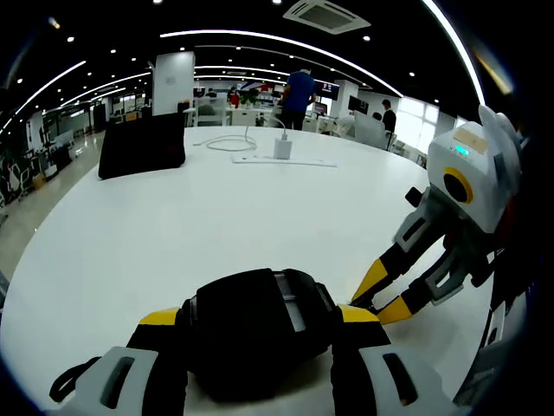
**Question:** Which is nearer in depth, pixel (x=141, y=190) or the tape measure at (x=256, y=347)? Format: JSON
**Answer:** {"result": "tape measure at (x=256, y=347)"}

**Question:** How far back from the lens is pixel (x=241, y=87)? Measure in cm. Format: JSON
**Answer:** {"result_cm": 492.5}

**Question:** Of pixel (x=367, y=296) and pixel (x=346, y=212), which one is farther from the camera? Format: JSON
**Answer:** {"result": "pixel (x=346, y=212)"}

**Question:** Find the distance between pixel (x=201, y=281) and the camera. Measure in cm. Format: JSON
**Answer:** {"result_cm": 15.9}

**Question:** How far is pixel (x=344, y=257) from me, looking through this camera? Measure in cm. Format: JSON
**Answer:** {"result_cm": 20.6}

